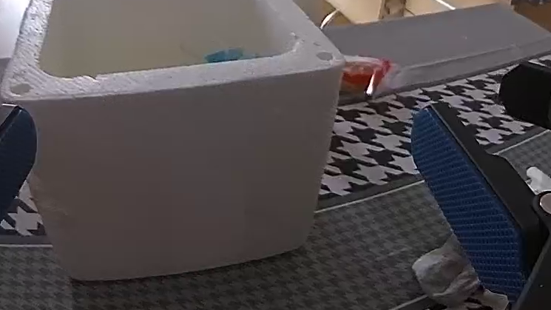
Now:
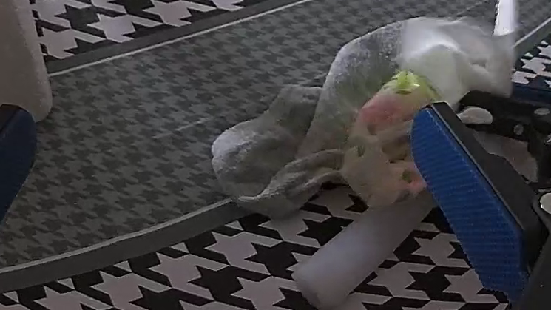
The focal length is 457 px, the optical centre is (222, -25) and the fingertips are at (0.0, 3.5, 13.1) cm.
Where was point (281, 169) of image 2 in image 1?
[456, 277]
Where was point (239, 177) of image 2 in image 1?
[433, 283]
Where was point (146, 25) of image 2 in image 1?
[358, 183]
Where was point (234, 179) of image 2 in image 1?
[430, 283]
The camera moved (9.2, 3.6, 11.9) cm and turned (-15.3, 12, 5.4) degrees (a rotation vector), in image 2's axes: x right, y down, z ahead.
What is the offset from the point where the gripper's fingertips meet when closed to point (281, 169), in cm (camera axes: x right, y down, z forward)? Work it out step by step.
In image 1: (456, 277)
Lens distortion: too large to triangulate
Depth ≈ 18.1 cm
Right of the camera ≈ 2.5 cm
Down from the camera ≈ 8.2 cm
Offset = (right, down, depth) − fingertips = (2.5, 8.2, 18.1) − (0.0, 3.5, 13.1) = (2.5, 4.7, 5.0) cm
Between the fingers? no
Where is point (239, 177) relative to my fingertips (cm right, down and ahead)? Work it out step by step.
In image 1: (433, 283)
Lens distortion: too large to triangulate
Depth ≈ 17.2 cm
Right of the camera ≈ 0.7 cm
Down from the camera ≈ 8.2 cm
Offset = (right, down, depth) − fingertips = (0.7, 8.2, 17.2) − (0.0, 3.5, 13.1) = (0.7, 4.7, 4.1) cm
Between the fingers? no
